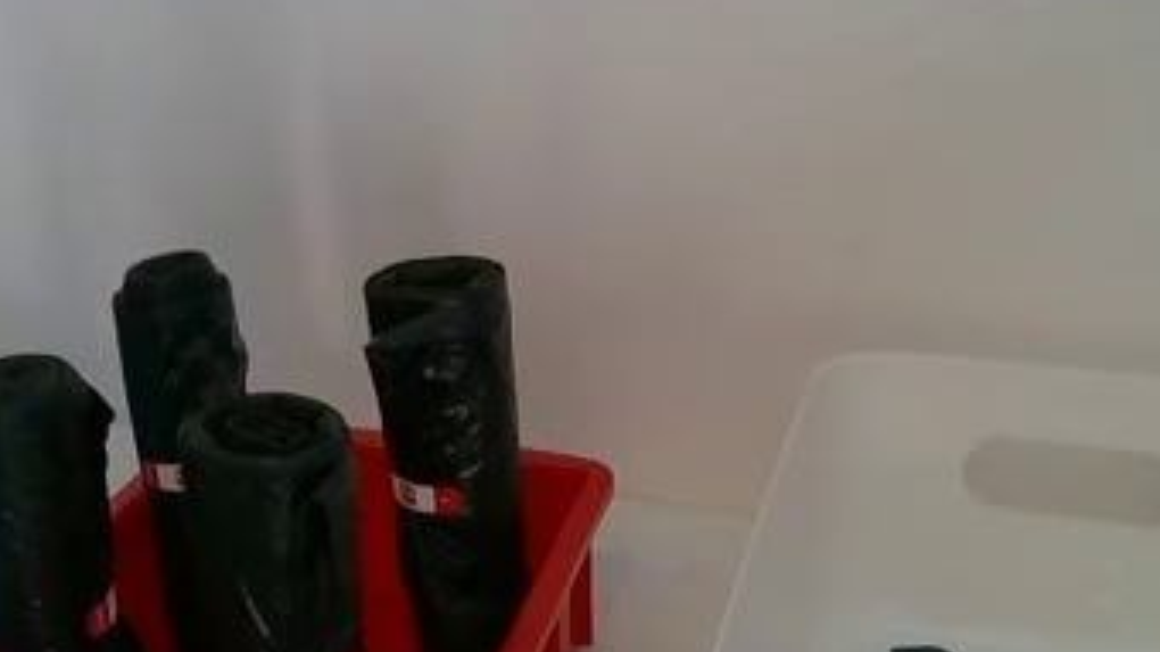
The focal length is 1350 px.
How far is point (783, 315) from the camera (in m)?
0.575
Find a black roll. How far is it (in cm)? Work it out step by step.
Location: (438, 312)
Endpoints: (396, 481), (515, 473)
Span in pixels = sqrt((515 - 396)^2 + (481 - 473)^2) = 119 px
True span: about 4.0 cm
Distance = focal length * true span / span in pixels = 1350 * 4.0 / 119 = 45.4 cm
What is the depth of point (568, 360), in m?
0.613
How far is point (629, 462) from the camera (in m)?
0.624
